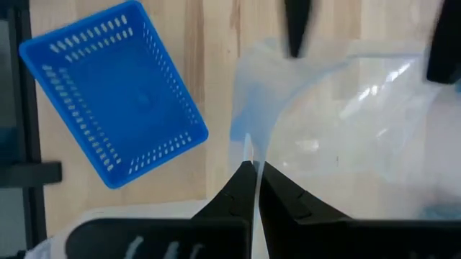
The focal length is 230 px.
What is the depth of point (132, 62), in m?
0.278
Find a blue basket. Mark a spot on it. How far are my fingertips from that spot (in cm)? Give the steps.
Where the fingertips would meet: pixel (253, 170), depth ≈ 10.9 cm
Blue basket: pixel (99, 63), depth ≈ 26.8 cm
Forward = object depth - fingertip depth = 26.8 - 10.9 = 15.9 cm
Right of the fingertips ≈ -16.3 cm
Down from the fingertips ≈ -9.6 cm
Straight-line distance = √(forward² + right² + down²) = √(15.9² + (-16.3)² + (-9.6)²) = 24.7 cm
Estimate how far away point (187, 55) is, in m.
0.295
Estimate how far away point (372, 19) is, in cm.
36.2
